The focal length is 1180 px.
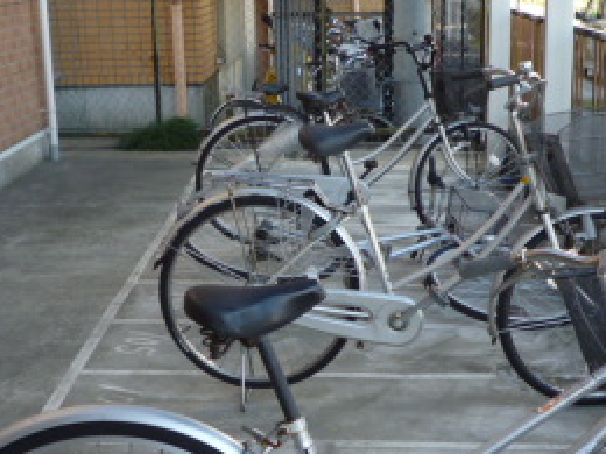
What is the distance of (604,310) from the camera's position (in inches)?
90.8

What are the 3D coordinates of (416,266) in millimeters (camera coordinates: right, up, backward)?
(497, -174, -5156)

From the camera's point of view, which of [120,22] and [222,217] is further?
[120,22]

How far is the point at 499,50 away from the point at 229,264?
5.47 meters

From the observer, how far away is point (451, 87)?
7.01m

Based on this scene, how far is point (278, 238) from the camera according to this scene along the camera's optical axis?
472cm

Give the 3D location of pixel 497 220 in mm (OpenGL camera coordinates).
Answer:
(800, 28, -4826)

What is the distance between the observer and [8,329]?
5.42 m

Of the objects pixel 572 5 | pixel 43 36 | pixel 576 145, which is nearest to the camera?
pixel 576 145

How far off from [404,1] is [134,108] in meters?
2.90

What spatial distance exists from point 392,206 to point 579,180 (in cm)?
366

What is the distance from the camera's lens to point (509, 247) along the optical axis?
15.6ft

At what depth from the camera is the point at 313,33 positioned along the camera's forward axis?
40.0ft

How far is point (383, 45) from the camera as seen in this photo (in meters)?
11.3

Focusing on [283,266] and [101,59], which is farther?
[101,59]

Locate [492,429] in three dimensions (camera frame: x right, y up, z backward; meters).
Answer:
(0.68, -0.73, -4.18)

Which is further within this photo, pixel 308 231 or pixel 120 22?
pixel 120 22

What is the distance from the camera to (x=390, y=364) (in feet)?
16.1

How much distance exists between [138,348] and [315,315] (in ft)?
3.85

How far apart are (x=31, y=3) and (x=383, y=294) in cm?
666

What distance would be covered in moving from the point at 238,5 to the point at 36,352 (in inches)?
532

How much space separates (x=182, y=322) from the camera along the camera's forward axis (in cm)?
486

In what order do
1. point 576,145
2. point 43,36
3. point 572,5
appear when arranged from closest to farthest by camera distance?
point 576,145
point 572,5
point 43,36
